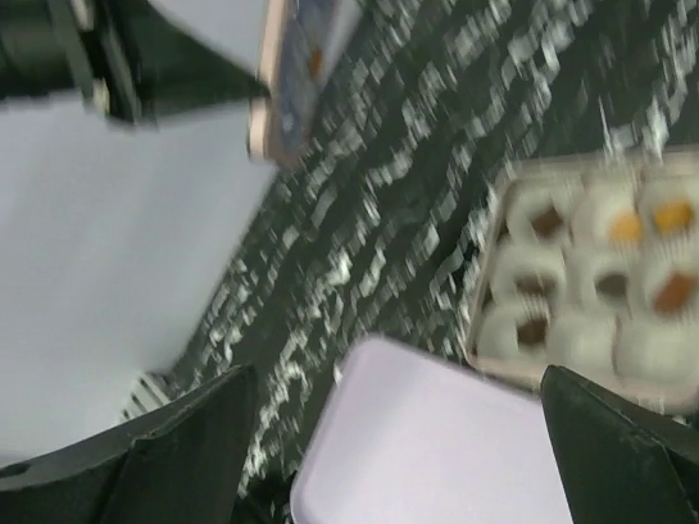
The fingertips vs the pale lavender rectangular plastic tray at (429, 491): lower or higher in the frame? The fingertips are higher in the frame.
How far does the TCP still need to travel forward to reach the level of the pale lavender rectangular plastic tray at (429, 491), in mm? Still 93 millimeters.
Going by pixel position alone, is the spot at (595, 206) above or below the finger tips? The spot at (595, 206) appears above the finger tips in the picture.
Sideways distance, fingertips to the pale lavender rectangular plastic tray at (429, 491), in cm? 2.6 centimeters to the right, approximately.
